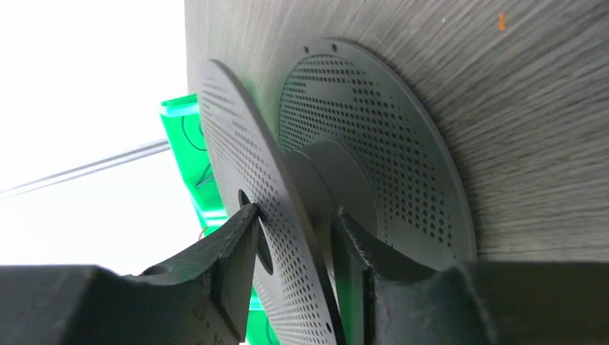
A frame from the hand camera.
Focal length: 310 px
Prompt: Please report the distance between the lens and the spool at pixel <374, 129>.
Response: 15.0cm

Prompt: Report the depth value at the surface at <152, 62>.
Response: 56.7cm

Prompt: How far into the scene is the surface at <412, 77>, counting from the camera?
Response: 12.9cm

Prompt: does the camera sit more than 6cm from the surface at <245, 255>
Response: yes

